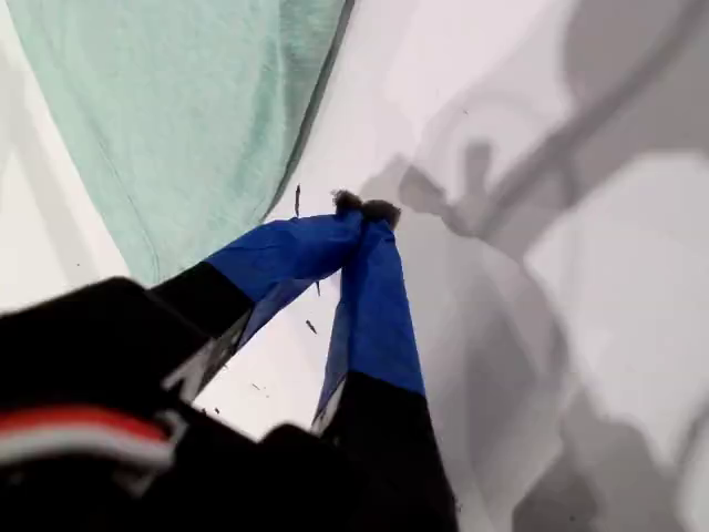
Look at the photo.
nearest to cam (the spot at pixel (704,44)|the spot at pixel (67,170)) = the spot at pixel (704,44)
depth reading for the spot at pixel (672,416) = 129 millimeters
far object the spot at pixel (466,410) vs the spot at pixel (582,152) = the spot at pixel (466,410)
